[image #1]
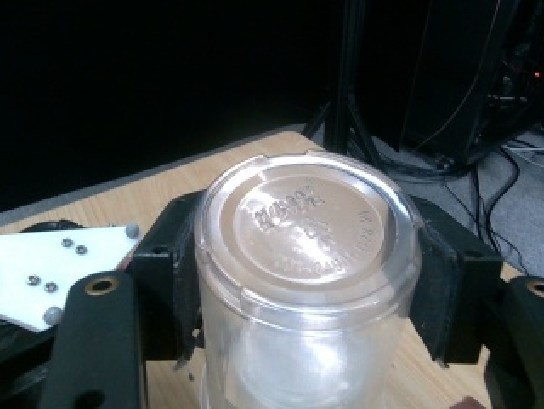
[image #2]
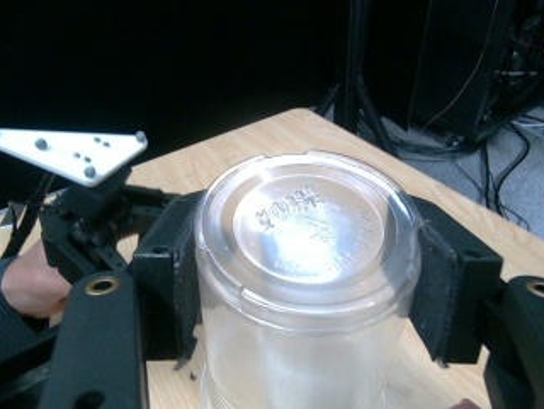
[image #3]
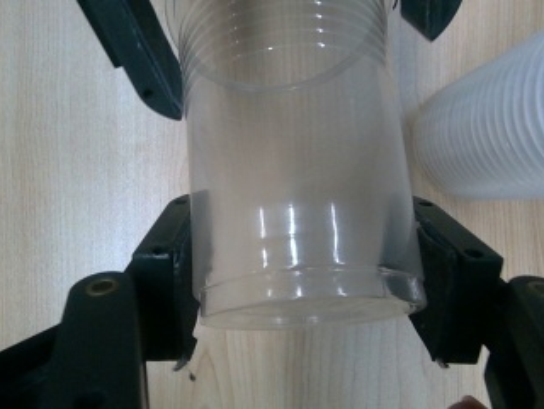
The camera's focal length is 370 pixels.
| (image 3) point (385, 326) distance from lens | 22 centimetres. |
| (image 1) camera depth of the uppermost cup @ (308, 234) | 9 centimetres. |
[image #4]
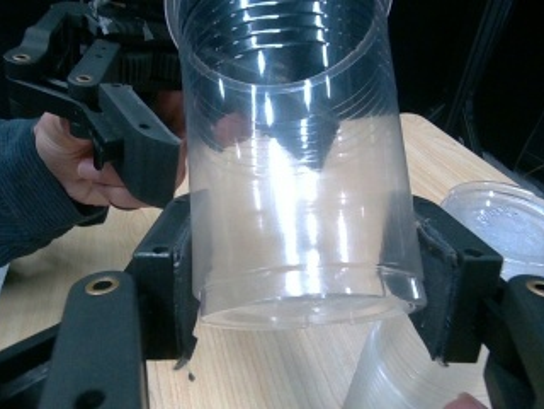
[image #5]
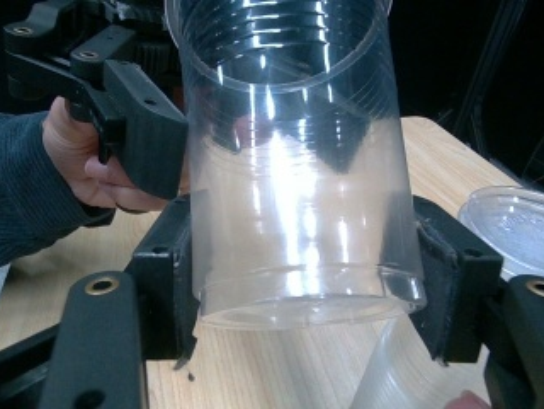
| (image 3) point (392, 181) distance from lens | 8 centimetres. |
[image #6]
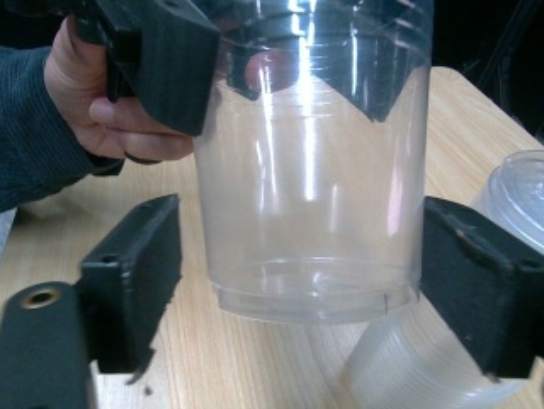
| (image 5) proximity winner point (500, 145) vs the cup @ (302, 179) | The cup @ (302, 179). |
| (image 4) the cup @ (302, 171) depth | 7 centimetres. |
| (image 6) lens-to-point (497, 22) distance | 124 centimetres. |
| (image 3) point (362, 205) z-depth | 8 centimetres. |
